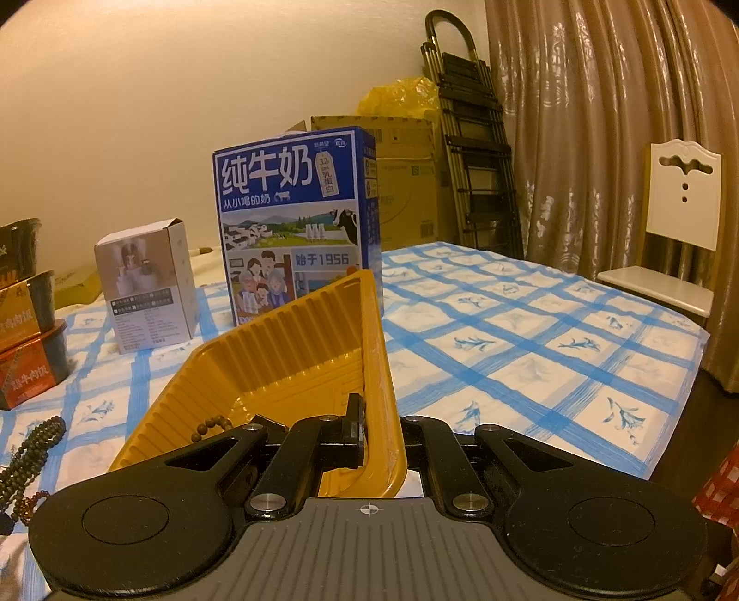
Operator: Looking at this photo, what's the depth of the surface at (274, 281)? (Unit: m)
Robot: 0.478 metres.
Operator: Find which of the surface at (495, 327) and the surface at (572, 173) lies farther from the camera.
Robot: The surface at (572, 173).
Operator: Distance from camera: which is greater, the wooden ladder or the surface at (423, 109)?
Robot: Wooden ladder not visible.
